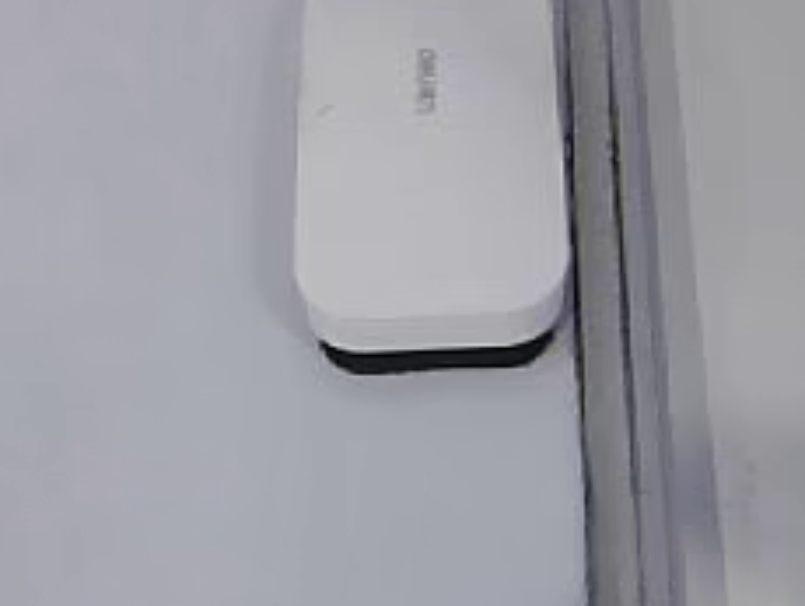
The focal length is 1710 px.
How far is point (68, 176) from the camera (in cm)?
43.7
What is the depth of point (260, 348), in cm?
39.9
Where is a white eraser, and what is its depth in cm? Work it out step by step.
Position in the image: (432, 162)
Edge pixels: (299, 155), (561, 155)
Apparent size = 561 − 299 = 262 px
True size ≈ 6.2 cm
Depth = focal length × true size / apparent size = 1710 × 6.2 / 262 = 40.5 cm
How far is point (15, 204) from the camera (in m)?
0.43
